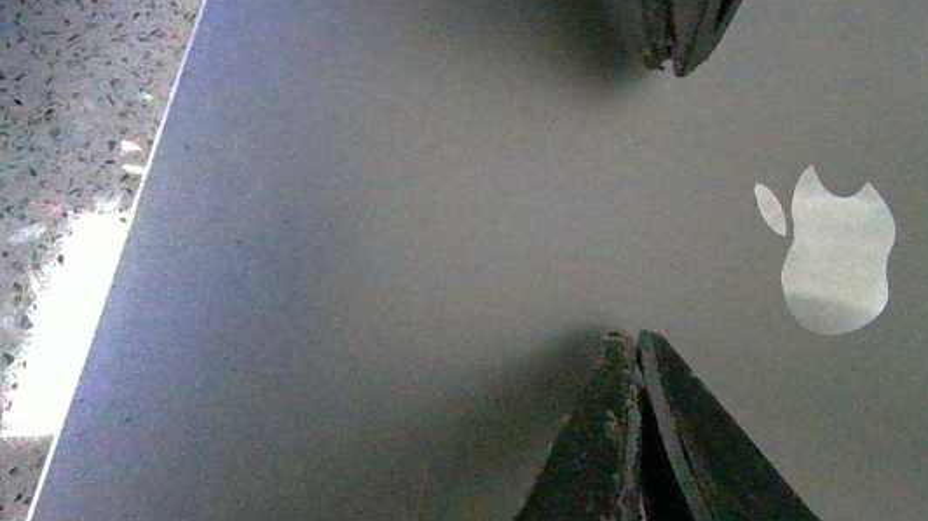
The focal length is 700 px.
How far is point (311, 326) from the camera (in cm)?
8.6
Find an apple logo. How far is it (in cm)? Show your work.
Position in the image: (843, 237)
Endpoints: (828, 333), (847, 198)
Size in the image = √((847 − 828)² + (333 − 198)²) = 136 px
Real size ≈ 2.7 cm
Depth = focal length × real size / size in the image = 700 × 2.7 / 136 = 13.9 cm
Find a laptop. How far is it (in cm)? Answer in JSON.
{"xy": [424, 180], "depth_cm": 9.5}
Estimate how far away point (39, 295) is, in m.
0.164
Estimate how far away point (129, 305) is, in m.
0.078
